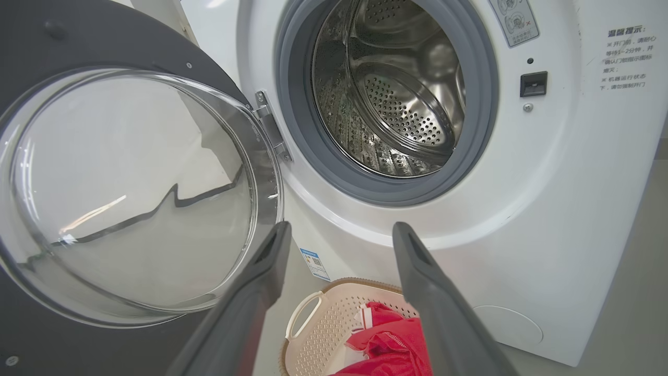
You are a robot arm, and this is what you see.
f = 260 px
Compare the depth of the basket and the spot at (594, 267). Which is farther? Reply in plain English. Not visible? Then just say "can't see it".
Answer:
The basket, it's more distant.
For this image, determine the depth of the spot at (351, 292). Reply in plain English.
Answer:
About 497 mm.
